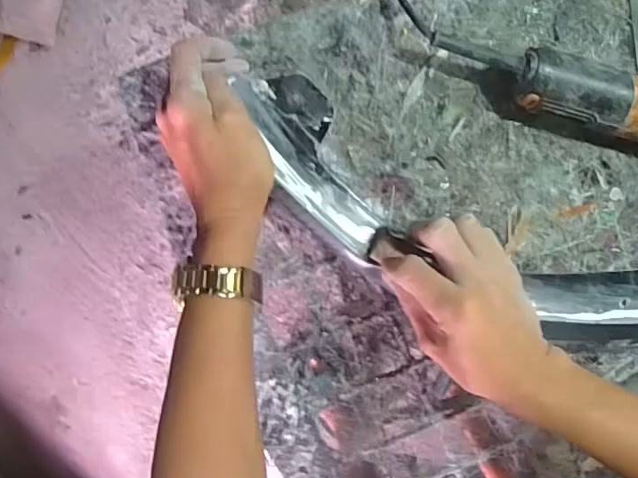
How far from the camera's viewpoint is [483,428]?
449 mm

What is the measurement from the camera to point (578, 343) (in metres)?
0.421

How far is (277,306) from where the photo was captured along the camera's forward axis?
1.376 feet

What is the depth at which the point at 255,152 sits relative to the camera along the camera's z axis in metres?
0.331

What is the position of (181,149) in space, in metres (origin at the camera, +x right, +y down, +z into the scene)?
(-0.087, -0.053, 0.330)

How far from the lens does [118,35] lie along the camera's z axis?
48.78 inches

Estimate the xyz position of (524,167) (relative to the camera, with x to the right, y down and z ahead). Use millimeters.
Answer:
(172, -58, 433)

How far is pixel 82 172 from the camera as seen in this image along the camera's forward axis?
1.289 metres

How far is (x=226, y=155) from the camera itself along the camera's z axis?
324 millimetres

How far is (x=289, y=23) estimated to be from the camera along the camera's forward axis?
40.9 centimetres

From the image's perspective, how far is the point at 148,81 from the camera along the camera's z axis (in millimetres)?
399

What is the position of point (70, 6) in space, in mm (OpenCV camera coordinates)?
(-676, -561, 1225)

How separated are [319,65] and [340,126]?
51 mm
